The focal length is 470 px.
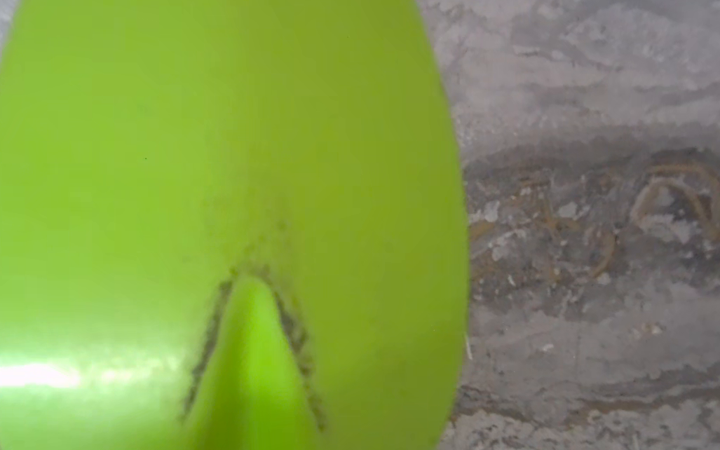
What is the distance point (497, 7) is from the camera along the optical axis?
177 millimetres

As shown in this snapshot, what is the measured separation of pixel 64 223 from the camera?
0.05 metres

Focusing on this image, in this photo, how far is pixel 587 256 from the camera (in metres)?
0.16

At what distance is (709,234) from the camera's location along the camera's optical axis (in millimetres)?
154

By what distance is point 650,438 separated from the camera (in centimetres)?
14.5

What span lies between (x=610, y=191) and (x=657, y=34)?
0.04 metres

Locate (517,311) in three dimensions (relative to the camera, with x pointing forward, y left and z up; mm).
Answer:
(157, -45, -26)

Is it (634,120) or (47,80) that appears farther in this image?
(634,120)

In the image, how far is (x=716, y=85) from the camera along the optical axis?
0.530 feet

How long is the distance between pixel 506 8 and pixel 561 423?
0.400 ft

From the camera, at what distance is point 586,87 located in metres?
0.17

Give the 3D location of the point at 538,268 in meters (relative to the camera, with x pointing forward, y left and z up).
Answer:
(0.159, -0.051, -0.013)

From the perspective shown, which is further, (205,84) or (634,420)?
(634,420)

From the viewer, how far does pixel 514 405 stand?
151 millimetres

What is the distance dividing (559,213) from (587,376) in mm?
45

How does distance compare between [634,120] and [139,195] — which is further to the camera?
[634,120]

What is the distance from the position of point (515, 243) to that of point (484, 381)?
4.1 cm

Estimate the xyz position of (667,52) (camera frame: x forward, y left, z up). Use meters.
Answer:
(0.165, -0.083, 0.043)

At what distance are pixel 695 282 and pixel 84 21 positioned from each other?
160 mm

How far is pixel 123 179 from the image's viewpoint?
0.166 feet
